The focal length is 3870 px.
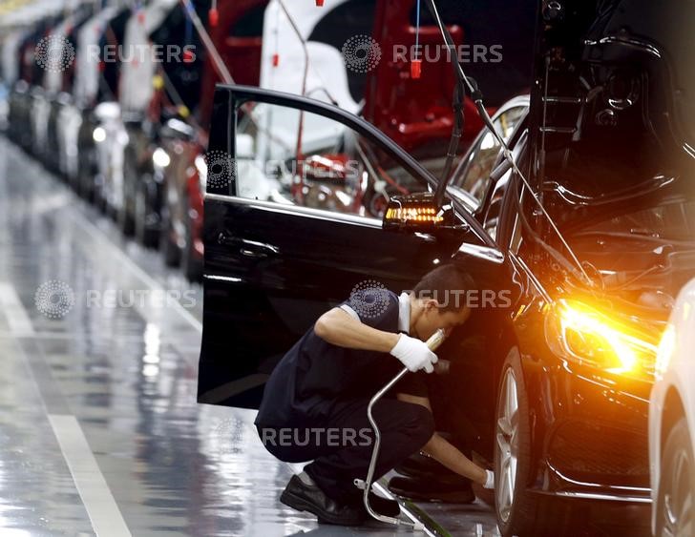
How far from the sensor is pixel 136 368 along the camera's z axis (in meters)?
24.1

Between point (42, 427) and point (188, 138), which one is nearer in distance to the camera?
point (42, 427)

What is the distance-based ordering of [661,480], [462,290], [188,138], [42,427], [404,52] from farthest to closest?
[188,138]
[404,52]
[42,427]
[462,290]
[661,480]

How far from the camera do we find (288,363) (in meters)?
15.7

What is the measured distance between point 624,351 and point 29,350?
12.5 meters

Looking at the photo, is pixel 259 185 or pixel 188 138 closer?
pixel 259 185

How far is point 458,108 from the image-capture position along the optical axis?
15555mm

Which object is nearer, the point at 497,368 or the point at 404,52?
the point at 497,368

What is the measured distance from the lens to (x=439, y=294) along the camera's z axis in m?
15.3

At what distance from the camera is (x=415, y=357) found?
15.0 m

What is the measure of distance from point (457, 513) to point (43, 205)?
1503 inches

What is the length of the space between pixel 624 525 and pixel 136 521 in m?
1.97

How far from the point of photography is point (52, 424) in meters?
19.7

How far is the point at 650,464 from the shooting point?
39.0ft

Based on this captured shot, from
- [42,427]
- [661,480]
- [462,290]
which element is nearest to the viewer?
[661,480]

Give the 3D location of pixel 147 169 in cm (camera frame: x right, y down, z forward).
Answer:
(-202, -100, 3906)

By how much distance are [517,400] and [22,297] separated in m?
17.4

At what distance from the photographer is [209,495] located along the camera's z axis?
16.5 metres

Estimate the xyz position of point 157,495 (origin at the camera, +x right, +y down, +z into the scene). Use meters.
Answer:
(-0.80, 0.96, 16.34)

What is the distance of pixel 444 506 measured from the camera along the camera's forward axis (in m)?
16.6

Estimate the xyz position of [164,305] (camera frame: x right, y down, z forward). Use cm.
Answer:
(-147, 30, 3116)

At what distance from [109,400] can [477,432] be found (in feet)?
19.3

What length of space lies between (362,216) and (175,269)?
787 inches
